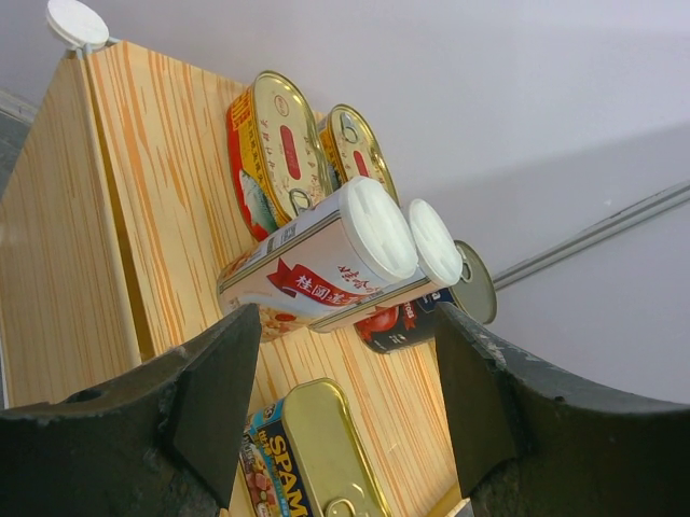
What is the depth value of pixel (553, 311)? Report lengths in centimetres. Pixel (553, 311) sits about 93.4 cm away.
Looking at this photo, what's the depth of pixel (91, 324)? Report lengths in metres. I'd estimate 0.262 m.
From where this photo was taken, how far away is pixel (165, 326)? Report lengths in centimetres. The camera is 23.5 cm from pixel (165, 326).
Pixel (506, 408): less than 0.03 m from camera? Nope.
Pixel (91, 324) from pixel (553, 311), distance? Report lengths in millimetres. Estimated: 914 mm.
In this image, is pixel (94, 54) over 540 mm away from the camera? Nope.
